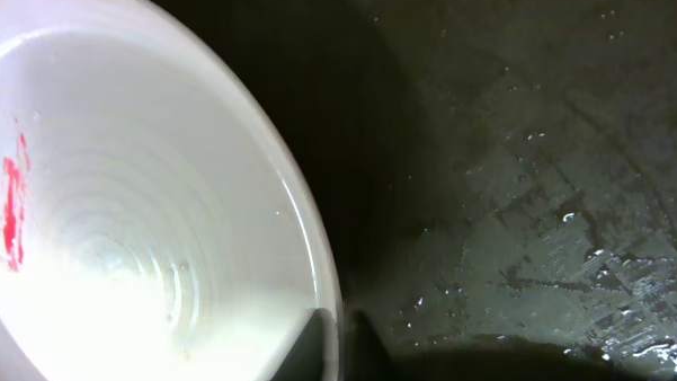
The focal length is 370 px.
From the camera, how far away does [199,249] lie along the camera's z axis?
117 mm

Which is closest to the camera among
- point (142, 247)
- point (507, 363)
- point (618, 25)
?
point (618, 25)

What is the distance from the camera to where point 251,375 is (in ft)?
0.396

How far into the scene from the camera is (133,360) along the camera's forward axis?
0.132 metres

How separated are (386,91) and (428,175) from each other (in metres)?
0.024

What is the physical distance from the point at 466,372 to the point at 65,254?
14.2cm

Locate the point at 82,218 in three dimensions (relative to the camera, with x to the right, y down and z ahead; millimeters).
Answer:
(-89, 10, 126)

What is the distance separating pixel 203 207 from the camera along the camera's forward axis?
11.4 cm

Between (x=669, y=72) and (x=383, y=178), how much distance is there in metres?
0.067

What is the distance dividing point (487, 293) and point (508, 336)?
14 millimetres

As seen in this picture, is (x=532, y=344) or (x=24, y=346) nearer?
(x=532, y=344)

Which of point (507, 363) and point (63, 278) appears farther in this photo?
point (63, 278)

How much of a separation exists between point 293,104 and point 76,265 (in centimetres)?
10.1

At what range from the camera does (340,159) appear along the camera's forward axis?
0.102 m

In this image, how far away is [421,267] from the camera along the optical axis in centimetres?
10.2

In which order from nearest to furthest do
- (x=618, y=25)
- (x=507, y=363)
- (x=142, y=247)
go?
(x=618, y=25) < (x=507, y=363) < (x=142, y=247)

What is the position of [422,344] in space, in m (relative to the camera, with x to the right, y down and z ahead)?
(0.025, 0.045, 0.107)

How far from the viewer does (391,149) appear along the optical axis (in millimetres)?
98

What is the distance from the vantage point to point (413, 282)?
10.4 centimetres

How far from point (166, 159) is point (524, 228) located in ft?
0.344

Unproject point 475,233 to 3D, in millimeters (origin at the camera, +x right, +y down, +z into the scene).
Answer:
(36, 11, 96)

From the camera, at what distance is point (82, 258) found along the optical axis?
0.425ft

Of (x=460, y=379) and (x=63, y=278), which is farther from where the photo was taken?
(x=63, y=278)
